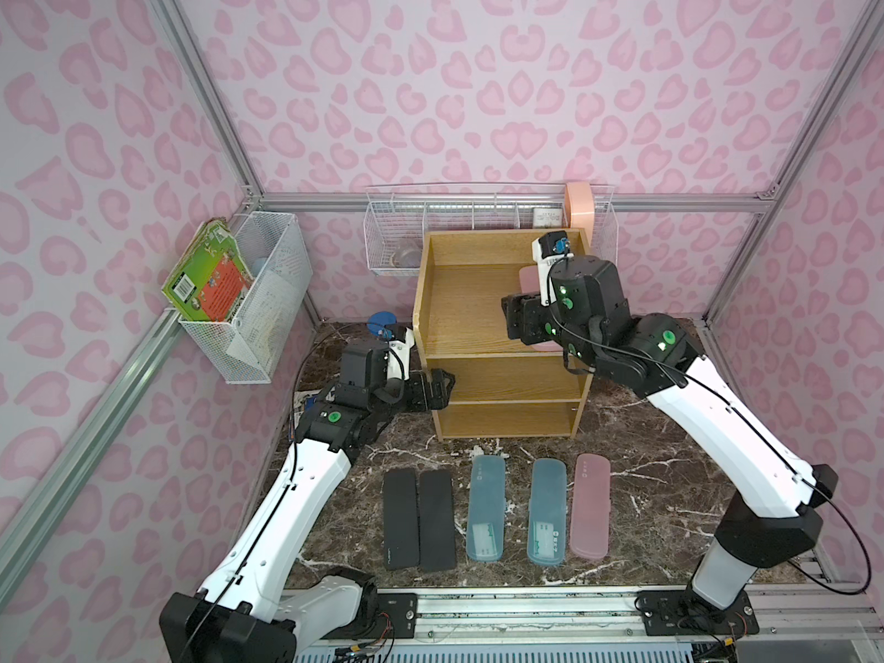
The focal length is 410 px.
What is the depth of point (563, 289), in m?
0.448
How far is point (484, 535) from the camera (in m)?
0.830
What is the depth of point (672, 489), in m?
0.903
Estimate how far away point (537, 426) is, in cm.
97.9
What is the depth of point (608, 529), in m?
0.837
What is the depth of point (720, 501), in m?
0.885
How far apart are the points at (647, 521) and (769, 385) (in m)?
0.487
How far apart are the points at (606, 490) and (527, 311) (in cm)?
53.0
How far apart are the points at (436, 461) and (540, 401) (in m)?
0.289
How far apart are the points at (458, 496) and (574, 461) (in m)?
0.273
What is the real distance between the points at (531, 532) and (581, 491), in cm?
14.2
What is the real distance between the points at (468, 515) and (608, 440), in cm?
36.9
